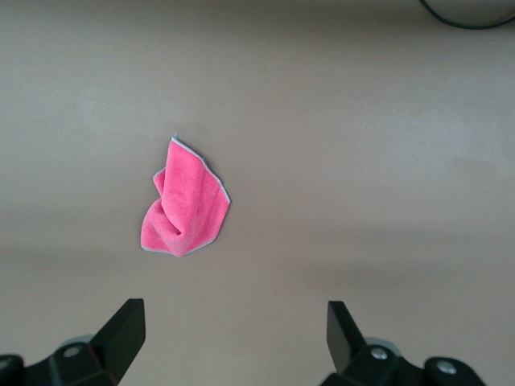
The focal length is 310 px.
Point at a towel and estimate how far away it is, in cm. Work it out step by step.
Location: (183, 221)
Endpoints: (176, 256), (199, 156)
Size in the image = √((199 − 176)² + (256 − 156)²) = 103 px
Real size ≈ 18.4 cm
Depth = focal length × real size ÷ size in the image = 310 × 18.4 ÷ 103 = 55.4 cm
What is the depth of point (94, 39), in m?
0.53
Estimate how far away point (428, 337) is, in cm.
59.8
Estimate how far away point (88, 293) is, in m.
0.57
